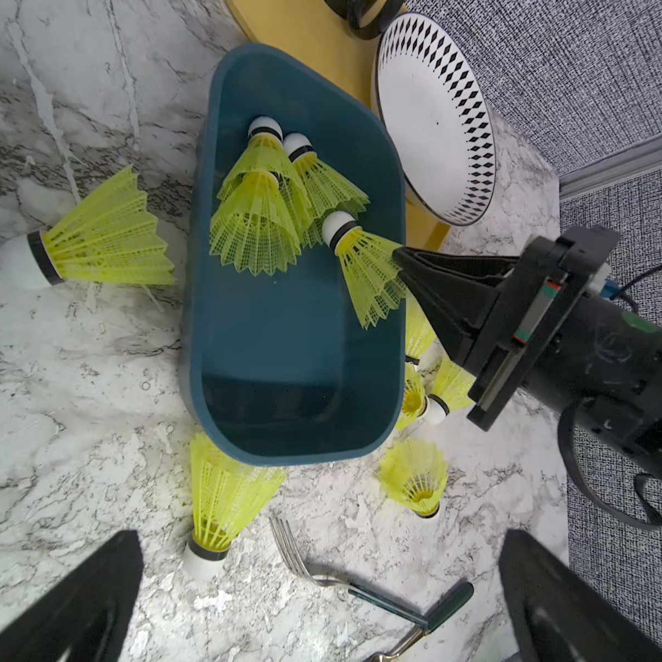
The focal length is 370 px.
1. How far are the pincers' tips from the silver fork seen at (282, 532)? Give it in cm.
19.9 centimeters
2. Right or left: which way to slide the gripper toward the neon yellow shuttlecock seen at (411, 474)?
Right
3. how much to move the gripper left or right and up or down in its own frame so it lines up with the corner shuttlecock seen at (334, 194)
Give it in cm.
1.6 centimeters to the right, 5.3 centimeters up
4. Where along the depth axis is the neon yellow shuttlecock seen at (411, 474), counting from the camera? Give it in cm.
33.4 centimeters
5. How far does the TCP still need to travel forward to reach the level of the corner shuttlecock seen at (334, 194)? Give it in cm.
22.7 centimeters
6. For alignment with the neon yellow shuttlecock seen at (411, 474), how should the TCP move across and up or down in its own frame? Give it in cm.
8.9 centimeters to the right, 16.6 centimeters down
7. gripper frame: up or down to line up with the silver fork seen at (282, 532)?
Down
